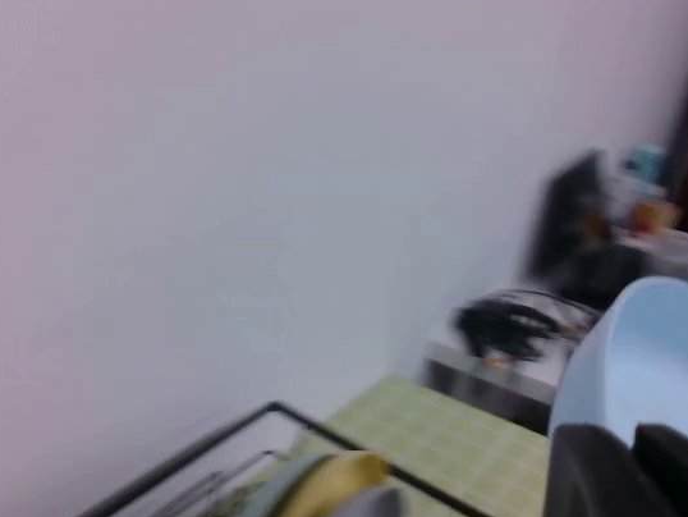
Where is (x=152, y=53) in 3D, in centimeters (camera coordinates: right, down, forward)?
(-11.0, -11.8, 44.5)

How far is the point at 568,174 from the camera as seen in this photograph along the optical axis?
1.200 meters

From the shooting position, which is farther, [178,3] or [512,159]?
[512,159]

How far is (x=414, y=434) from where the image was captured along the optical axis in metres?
0.831

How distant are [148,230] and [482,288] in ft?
2.120

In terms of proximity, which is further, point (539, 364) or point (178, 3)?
point (539, 364)

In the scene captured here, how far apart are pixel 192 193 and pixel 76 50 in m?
0.129

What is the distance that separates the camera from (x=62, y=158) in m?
0.407

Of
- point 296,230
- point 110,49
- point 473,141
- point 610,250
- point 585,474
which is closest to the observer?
point 585,474

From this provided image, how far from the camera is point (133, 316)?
0.489 m

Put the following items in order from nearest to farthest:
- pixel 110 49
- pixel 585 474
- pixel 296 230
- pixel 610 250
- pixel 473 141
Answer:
pixel 585 474 < pixel 110 49 < pixel 296 230 < pixel 473 141 < pixel 610 250

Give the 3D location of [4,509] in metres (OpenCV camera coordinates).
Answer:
(-0.202, 0.150, 0.451)

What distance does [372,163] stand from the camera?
2.308 feet

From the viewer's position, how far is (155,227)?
1.592ft

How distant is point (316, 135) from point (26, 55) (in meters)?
0.268

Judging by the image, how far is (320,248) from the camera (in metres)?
0.673

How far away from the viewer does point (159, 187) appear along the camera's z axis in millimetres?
479

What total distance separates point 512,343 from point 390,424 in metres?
0.245

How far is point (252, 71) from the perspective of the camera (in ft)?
1.718

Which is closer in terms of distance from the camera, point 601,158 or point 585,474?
point 585,474

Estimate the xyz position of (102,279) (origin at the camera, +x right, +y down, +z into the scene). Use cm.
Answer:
(-14.4, 1.3, 45.7)

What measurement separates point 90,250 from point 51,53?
0.111 m

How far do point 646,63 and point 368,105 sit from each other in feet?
2.788
